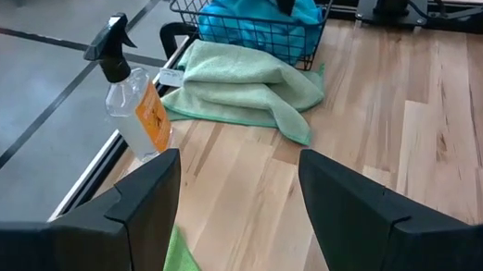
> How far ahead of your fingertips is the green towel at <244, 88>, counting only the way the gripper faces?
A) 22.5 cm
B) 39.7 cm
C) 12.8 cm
B)
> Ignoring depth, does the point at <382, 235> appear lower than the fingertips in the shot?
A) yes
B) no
A)
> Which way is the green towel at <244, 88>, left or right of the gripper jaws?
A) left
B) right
B)
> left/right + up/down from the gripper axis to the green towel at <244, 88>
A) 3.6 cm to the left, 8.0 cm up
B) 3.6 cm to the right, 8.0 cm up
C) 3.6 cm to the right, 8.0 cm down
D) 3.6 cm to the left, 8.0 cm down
C)
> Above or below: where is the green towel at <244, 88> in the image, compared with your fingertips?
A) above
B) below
A)
